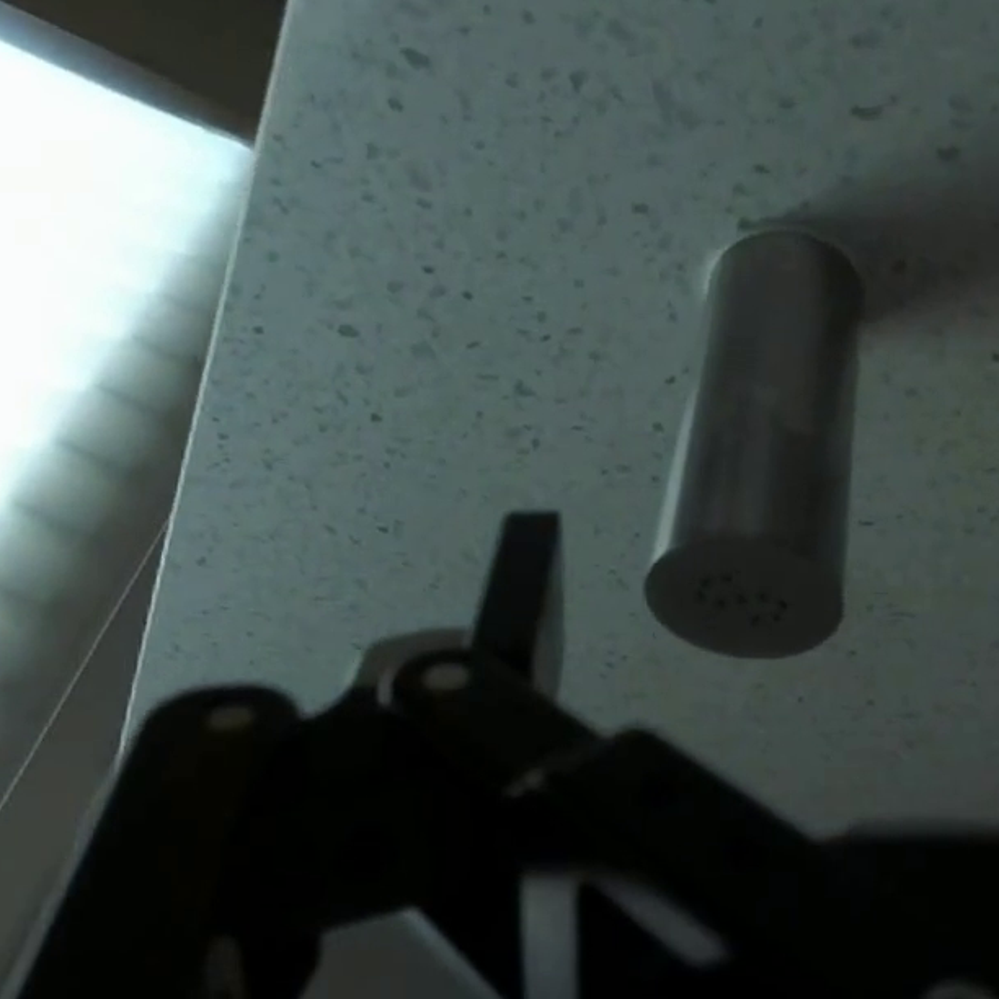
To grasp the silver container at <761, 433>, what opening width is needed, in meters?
0.029 m

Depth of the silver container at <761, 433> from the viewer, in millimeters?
198 mm

